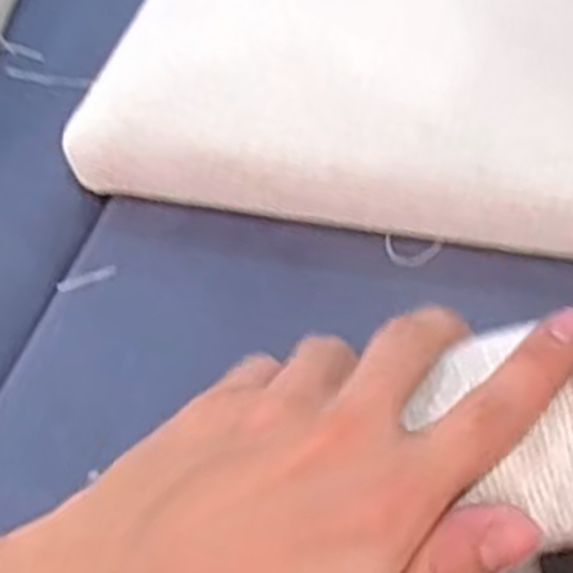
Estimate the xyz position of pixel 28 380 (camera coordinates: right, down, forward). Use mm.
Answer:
(-205, 75, 803)

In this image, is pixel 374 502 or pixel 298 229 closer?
pixel 374 502

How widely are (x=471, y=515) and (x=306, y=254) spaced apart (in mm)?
580

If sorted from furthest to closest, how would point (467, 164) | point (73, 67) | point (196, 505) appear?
1. point (73, 67)
2. point (467, 164)
3. point (196, 505)

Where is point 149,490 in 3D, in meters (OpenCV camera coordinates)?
(-0.035, 0.053, 0.260)

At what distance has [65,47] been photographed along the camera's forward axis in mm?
1016

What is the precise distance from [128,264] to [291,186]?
0.513 feet

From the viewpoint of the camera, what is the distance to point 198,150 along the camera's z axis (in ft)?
2.704

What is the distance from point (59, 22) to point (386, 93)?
0.403 meters

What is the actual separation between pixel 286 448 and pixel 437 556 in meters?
0.050

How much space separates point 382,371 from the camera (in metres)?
0.296

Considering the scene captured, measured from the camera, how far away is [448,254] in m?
0.816

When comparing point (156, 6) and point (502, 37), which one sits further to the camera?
point (156, 6)

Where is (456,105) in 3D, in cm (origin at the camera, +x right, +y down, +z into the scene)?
(14.0, -14.9, 80.3)

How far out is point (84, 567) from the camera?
0.246 m

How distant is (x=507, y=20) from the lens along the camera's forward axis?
32.90 inches

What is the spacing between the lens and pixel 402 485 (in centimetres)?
26.7

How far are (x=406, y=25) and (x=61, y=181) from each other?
340mm

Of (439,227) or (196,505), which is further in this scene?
(439,227)

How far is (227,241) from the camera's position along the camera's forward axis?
33.76 inches

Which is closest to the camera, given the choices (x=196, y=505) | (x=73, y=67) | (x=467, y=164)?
(x=196, y=505)

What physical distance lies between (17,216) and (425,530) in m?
0.681

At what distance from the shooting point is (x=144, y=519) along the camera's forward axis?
0.253 meters
